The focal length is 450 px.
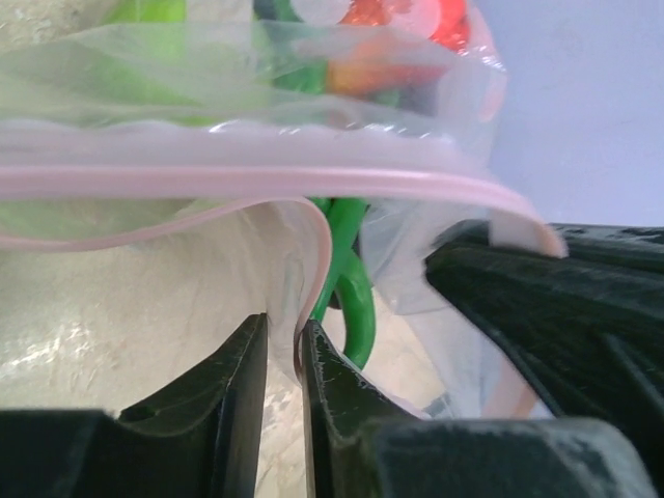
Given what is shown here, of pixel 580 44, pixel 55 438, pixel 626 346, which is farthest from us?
pixel 580 44

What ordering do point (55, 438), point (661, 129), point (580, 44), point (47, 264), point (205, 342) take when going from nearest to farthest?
point (55, 438) → point (47, 264) → point (205, 342) → point (661, 129) → point (580, 44)

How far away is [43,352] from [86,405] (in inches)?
1.49

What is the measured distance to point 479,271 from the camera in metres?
0.097

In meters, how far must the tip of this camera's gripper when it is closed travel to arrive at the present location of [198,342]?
0.141

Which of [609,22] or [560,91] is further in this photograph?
[560,91]

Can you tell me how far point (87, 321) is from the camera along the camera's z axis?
8.57 inches

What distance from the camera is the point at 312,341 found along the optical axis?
11.4 cm

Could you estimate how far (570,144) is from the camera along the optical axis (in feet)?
1.534

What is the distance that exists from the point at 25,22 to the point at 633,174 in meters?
0.488

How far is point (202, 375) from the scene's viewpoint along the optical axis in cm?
9.2

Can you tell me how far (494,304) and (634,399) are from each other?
35 mm

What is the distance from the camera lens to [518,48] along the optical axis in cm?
48.2

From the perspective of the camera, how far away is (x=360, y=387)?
87 mm

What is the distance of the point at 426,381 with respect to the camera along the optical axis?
0.492 meters

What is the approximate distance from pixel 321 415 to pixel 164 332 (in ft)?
0.667

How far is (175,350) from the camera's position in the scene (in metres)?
0.258

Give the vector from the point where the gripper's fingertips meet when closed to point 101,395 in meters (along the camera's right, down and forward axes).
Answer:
(-0.106, 0.052, 0.080)

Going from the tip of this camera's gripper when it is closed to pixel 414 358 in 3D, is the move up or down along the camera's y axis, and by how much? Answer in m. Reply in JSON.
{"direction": "down", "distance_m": 0.087}

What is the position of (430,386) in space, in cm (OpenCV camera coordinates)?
(10.8, 15.2, 49.9)

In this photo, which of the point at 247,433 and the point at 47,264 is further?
the point at 47,264

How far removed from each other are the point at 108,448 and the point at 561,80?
1.729 ft

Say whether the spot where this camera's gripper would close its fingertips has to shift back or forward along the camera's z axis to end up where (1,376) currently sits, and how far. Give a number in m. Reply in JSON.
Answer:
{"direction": "forward", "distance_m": 0.045}

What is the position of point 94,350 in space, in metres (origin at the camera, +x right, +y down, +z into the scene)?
(-0.122, 0.052, 0.223)

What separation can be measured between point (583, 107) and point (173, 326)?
0.434 m

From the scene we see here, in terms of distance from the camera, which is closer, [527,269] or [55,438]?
[55,438]

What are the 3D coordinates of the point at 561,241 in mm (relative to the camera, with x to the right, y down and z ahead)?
(48, -2, 96)
